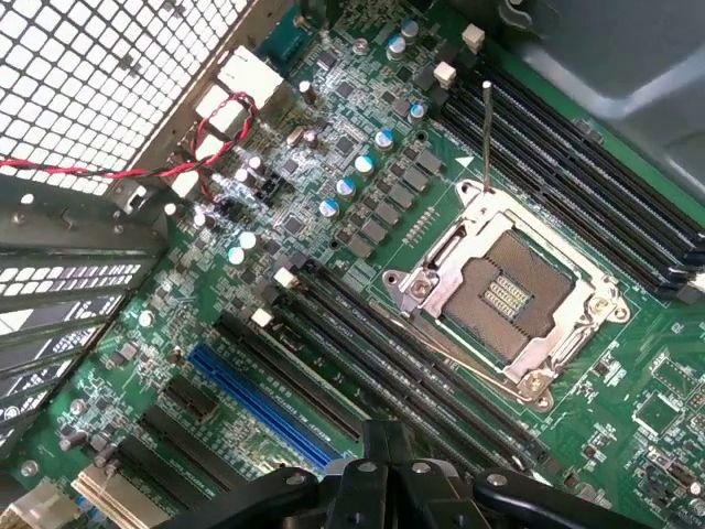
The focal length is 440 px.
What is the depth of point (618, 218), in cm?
20.2
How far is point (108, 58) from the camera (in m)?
0.133
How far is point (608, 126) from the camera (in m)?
0.203
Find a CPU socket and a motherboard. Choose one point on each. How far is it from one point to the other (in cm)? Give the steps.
CPU socket: at (502, 278), depth ≈ 20.8 cm
Motherboard: at (514, 319), depth ≈ 20.7 cm
Offset in the image plane ≈ 2.0 cm
Depth offset = 20.8 − 20.7 = 0.1 cm
Straight-line distance = √(offset in the image plane² + depth offset²) = √(2.0² + 0.1²) = 2.0 cm
